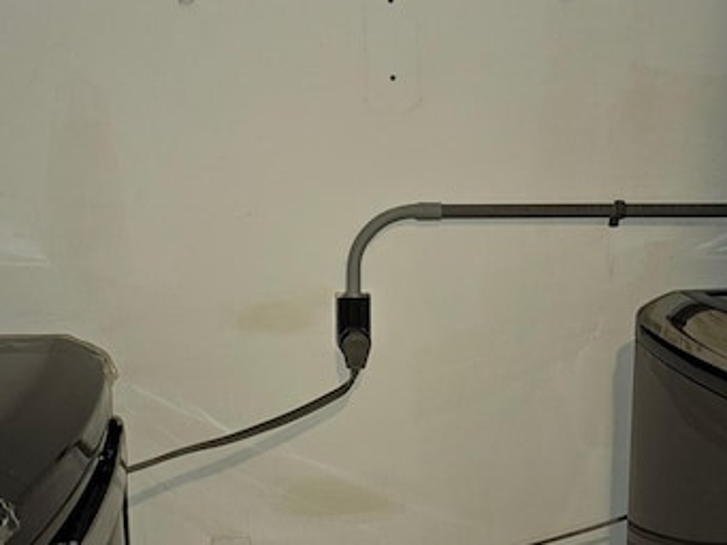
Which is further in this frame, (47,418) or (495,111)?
(495,111)

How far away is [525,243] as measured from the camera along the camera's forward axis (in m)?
1.63

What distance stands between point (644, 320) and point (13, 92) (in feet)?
3.39

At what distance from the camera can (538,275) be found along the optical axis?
1.64 m

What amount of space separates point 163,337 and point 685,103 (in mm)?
958

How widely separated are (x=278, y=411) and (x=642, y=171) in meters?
0.74

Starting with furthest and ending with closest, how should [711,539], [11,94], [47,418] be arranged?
1. [11,94]
2. [711,539]
3. [47,418]

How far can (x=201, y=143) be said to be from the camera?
5.10 ft

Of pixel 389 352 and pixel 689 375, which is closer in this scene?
pixel 689 375

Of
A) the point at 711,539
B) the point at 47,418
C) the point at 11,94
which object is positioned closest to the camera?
the point at 47,418

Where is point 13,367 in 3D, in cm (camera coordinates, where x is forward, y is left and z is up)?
(116, 42, -12)

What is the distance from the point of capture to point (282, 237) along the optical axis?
1.59 meters

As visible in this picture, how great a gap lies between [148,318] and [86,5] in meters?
0.49

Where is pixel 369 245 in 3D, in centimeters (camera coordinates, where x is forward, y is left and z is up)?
(160, -1, 4)

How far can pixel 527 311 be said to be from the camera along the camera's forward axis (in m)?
1.65

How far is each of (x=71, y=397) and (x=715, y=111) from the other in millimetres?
1156

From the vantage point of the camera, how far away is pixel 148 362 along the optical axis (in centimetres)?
159

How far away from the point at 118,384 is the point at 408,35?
0.75 meters

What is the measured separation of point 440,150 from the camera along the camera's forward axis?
1593 mm

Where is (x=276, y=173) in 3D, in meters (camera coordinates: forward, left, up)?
(1.57, 0.14, 0.16)

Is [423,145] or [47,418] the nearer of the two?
[47,418]

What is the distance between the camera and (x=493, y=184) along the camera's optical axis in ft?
5.28

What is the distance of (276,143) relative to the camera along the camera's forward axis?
157cm
